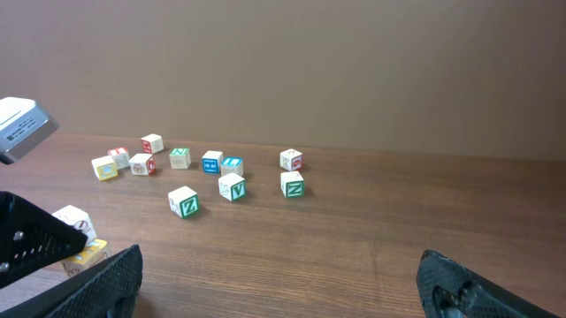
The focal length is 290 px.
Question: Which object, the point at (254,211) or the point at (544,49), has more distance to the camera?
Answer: point at (544,49)

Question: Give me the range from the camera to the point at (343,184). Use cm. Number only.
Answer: 50.1

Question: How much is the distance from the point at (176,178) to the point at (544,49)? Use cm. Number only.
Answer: 68.6

